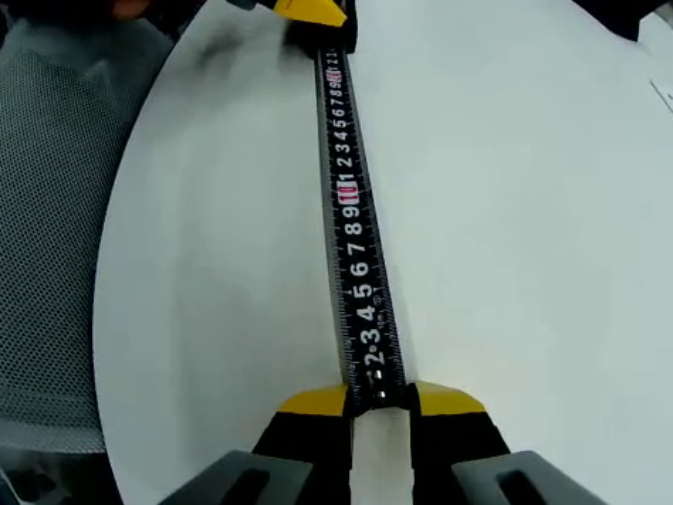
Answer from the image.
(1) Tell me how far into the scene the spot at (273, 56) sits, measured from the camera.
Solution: Estimated at 218 mm.
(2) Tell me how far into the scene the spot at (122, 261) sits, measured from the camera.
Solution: Estimated at 171 mm.
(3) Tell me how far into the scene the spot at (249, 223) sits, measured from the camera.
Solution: Estimated at 163 mm.
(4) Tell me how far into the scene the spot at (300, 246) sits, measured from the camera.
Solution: Estimated at 154 mm.
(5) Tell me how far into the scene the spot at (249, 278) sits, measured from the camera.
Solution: Estimated at 153 mm.
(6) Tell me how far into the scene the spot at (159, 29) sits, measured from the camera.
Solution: Estimated at 255 mm.
